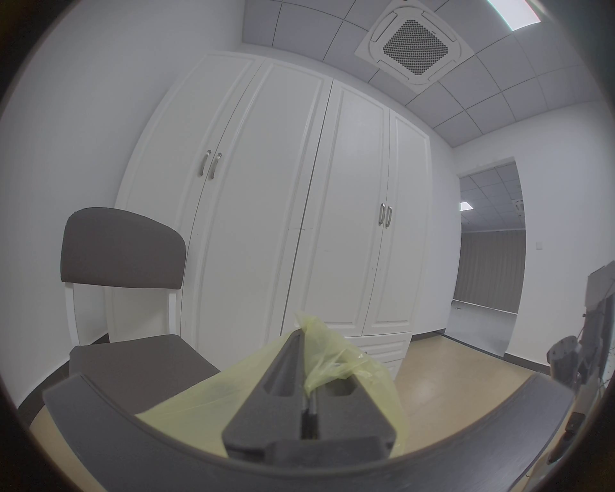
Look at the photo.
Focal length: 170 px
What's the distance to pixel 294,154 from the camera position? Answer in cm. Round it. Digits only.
63

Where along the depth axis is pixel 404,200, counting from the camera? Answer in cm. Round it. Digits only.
81

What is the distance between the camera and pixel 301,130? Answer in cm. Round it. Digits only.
64

